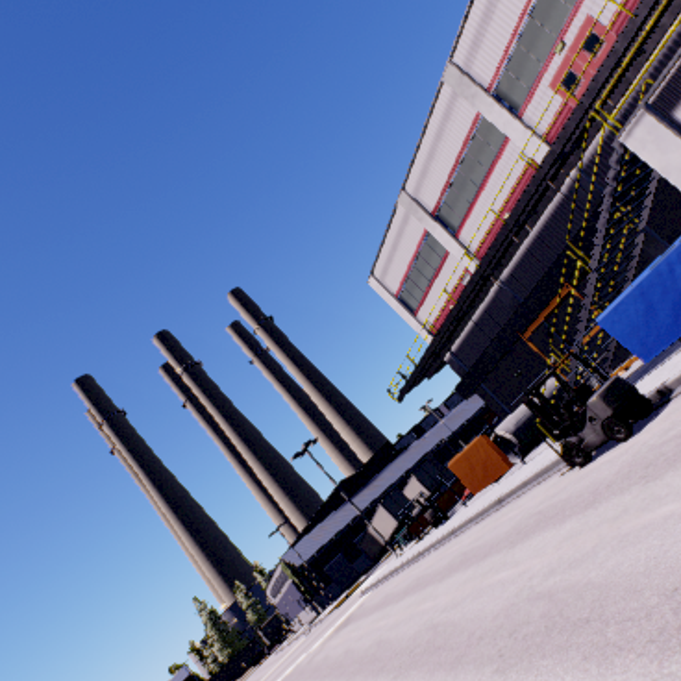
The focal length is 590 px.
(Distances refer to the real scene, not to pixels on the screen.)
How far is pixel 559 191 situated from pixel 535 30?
624 cm

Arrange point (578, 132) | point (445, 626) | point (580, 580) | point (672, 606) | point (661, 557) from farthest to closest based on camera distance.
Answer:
point (578, 132), point (445, 626), point (580, 580), point (661, 557), point (672, 606)

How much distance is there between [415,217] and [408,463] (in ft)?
153

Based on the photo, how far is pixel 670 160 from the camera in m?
13.6

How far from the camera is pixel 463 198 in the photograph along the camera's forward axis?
30.7m

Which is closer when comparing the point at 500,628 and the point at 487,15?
the point at 500,628

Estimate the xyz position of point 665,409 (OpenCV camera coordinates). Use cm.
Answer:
(695, 149, 1223)

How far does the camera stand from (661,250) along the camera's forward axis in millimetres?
23449

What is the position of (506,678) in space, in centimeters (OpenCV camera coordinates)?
(194, 391, 664)

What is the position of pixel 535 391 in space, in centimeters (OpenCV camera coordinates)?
(486, 126, 1430)

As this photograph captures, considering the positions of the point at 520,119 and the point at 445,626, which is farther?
the point at 520,119

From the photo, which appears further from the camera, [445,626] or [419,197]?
[419,197]

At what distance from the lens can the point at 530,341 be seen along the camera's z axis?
2942cm

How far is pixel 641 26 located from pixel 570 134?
3.90 meters

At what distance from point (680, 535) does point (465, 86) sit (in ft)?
81.0

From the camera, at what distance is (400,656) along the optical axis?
1257cm

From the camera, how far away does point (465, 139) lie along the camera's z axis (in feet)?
93.5

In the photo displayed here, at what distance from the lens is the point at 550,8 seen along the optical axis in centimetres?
2240

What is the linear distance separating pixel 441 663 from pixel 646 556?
4545mm

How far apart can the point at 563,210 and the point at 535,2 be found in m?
8.30

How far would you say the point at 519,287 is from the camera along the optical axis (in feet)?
101

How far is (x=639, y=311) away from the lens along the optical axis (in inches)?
643

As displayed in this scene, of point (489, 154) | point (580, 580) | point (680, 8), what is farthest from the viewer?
point (489, 154)
